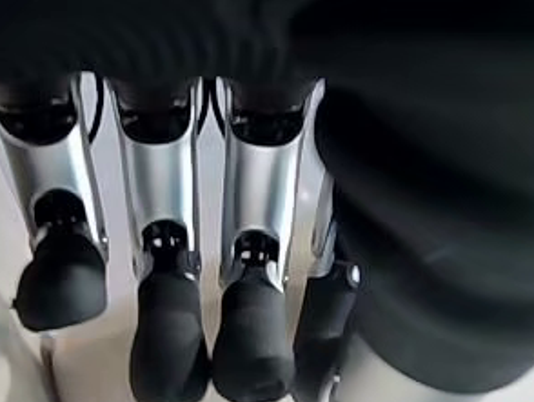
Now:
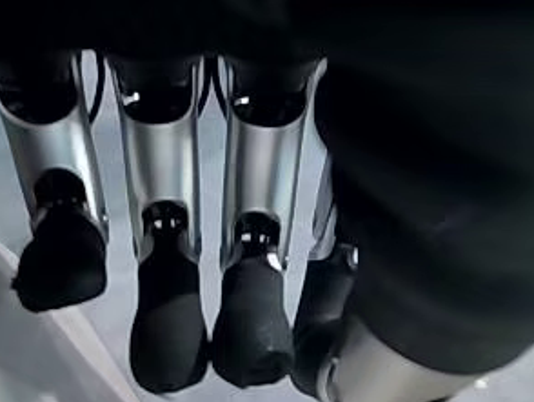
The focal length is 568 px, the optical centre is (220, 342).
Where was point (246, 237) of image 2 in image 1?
moved
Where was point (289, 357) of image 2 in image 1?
on the gripper
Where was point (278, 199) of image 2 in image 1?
moved
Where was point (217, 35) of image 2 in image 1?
on the gripper
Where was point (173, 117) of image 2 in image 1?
on the gripper
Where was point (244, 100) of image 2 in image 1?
on the gripper
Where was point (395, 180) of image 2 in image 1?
on the gripper
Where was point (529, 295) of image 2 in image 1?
on the gripper
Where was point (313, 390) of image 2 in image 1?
on the gripper
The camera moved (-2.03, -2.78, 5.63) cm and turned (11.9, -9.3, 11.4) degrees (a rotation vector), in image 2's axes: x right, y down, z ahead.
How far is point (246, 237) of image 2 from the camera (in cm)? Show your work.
Match in image 1: it moved, so can't triangulate
Depth: about 13.7 cm
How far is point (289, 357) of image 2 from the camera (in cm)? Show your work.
Match in image 1: it moves with the camera, so can't triangulate
Depth: about 12.0 cm
